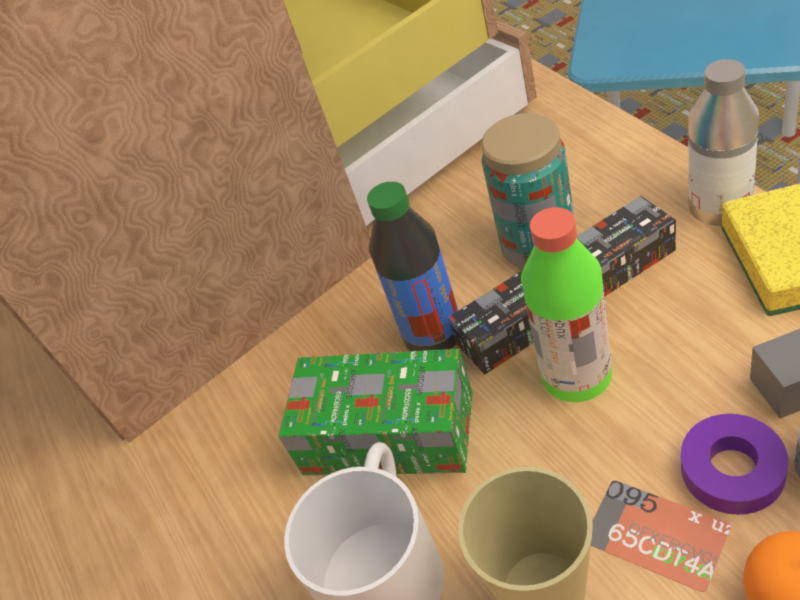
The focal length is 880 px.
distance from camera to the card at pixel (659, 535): 60.5 cm
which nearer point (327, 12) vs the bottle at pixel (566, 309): The bottle at pixel (566, 309)
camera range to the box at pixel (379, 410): 65.9 cm
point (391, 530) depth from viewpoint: 65.3 cm
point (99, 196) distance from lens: 64.5 cm
